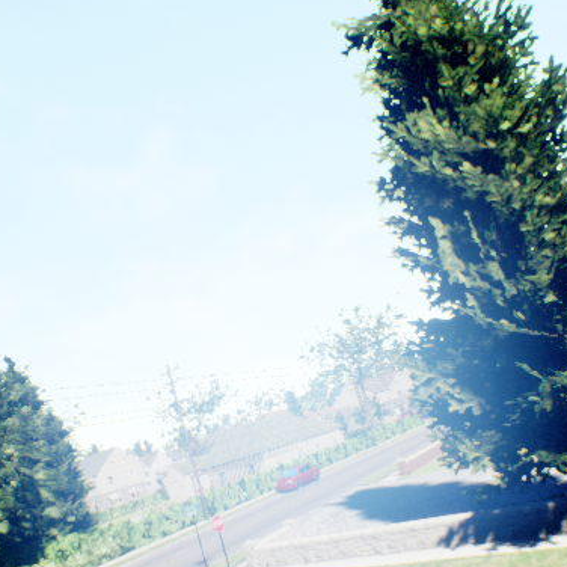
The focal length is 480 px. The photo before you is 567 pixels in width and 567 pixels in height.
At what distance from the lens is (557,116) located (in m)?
13.0

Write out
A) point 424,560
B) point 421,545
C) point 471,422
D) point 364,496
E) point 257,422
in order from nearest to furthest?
point 424,560 < point 421,545 < point 471,422 < point 364,496 < point 257,422

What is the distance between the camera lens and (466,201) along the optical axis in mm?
12541

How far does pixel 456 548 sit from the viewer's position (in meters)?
11.8

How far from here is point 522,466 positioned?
11325 millimetres

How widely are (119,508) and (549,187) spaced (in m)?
78.3

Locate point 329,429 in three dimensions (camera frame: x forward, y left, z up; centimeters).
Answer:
(7083, -679, -2224)

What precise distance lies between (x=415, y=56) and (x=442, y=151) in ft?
8.52

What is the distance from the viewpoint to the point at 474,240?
12665 millimetres

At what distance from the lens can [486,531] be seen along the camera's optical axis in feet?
38.3

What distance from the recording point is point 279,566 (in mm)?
14711

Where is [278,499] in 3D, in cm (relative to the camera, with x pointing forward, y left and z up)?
(3361, 41, -1604)

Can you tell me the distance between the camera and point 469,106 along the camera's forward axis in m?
13.1

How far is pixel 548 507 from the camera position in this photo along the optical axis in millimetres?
11054

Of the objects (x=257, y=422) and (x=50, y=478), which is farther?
(x=257, y=422)

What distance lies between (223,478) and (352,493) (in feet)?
126

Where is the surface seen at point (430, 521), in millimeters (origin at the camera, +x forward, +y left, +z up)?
(12440, -3927, -6416)

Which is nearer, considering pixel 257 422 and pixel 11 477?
pixel 11 477

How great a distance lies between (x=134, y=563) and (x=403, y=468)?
1606 centimetres

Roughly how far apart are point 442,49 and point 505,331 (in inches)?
306

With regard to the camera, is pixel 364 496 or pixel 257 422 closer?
pixel 364 496

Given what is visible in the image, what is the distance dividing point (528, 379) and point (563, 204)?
4239mm

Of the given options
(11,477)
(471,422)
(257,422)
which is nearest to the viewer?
(471,422)
